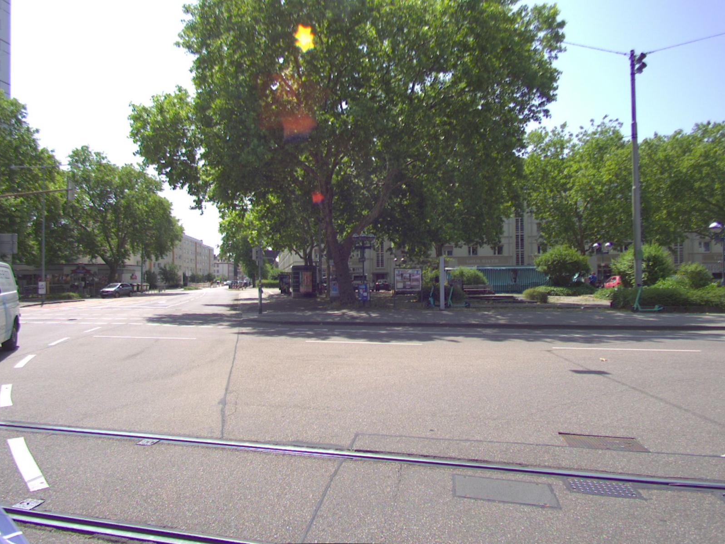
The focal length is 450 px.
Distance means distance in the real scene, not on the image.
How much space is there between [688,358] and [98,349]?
1183 cm

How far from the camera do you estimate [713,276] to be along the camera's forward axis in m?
20.7

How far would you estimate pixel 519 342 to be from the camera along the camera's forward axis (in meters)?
11.3

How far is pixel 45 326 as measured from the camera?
14.5m

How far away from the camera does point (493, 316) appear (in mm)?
17730

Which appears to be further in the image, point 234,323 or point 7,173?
point 7,173

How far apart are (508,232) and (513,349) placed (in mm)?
65099

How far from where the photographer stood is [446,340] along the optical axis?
11.8 metres

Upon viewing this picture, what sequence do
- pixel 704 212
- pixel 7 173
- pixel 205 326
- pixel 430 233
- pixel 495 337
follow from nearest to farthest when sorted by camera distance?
1. pixel 495 337
2. pixel 205 326
3. pixel 430 233
4. pixel 7 173
5. pixel 704 212

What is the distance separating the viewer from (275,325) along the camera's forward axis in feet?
53.7

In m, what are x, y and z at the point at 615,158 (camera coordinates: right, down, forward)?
(23.40, -10.22, 43.57)

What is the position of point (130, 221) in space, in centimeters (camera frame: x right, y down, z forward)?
(-3476, -727, 6567)

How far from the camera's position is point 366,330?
14.3 metres

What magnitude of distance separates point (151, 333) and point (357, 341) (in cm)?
601

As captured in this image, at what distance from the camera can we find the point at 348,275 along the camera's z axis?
1024 inches

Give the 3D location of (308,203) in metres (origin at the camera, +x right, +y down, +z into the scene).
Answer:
(-3.88, -4.76, 31.98)

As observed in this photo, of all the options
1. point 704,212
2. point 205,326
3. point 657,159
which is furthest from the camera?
point 704,212

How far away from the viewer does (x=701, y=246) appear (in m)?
68.5

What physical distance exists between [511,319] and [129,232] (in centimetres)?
5703

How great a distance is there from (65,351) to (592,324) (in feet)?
50.2

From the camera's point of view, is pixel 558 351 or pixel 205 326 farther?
pixel 205 326

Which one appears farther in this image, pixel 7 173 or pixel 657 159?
pixel 657 159

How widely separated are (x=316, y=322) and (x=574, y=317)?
9607mm
